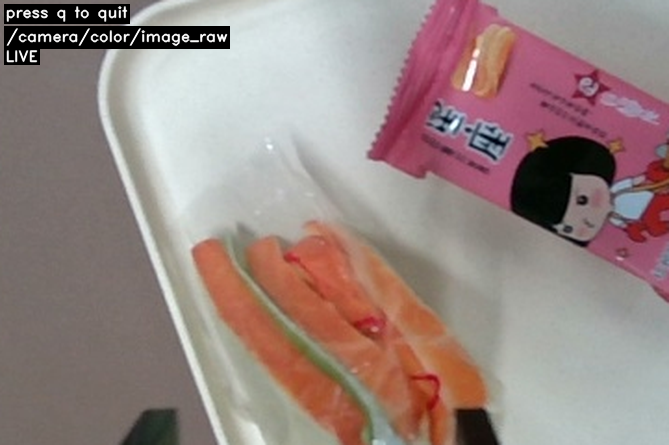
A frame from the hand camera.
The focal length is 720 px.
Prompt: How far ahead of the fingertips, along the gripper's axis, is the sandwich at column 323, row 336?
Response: Around 76 mm.

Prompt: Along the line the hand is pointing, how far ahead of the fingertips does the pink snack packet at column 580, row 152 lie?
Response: Around 60 mm.

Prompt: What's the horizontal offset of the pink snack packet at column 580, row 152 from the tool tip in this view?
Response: Right 72 mm.

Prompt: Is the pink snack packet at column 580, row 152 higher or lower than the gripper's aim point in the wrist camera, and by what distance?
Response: Up 56 mm.

